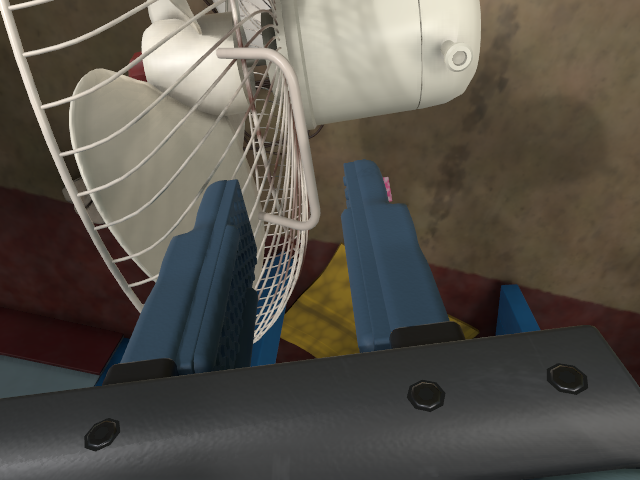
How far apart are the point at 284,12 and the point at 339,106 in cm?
7.1

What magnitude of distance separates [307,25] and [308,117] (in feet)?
0.20

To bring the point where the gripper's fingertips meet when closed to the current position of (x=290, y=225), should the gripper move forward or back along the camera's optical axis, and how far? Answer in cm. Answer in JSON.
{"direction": "forward", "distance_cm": 7.4}

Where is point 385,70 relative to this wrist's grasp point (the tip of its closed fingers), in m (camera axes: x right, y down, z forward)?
(0.051, -0.103, 0.161)

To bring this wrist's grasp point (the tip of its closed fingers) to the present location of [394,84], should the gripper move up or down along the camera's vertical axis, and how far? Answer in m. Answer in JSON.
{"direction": "up", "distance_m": 0.097}

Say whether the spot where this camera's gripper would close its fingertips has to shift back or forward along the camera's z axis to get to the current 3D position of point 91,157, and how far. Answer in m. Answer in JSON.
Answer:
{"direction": "forward", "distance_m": 0.080}

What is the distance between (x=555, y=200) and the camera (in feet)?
2.73

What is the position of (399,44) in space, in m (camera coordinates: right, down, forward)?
(0.052, -0.128, 0.305)

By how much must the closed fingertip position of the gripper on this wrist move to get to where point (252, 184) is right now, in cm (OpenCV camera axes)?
(-5.2, -3.8, 25.4)

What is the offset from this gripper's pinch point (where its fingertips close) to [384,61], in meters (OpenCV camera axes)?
(0.050, -0.108, 0.158)

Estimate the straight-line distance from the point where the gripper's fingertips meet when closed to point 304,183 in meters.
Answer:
0.21

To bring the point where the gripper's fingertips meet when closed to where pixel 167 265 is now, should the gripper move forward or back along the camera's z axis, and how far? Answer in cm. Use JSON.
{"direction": "back", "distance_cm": 4.2}

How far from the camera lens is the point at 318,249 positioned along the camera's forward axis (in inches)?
36.00

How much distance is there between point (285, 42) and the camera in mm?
297

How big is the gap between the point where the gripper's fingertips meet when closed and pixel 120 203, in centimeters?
13.3

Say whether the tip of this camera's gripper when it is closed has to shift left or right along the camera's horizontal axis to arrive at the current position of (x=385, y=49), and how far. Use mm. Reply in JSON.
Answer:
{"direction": "right", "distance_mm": 50}

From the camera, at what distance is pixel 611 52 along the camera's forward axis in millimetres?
702

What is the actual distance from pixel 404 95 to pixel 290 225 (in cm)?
15.8

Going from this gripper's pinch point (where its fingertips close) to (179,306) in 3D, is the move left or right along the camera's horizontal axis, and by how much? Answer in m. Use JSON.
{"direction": "left", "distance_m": 0.022}

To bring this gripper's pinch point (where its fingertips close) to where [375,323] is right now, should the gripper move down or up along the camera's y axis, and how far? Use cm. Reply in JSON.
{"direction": "down", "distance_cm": 2.6}
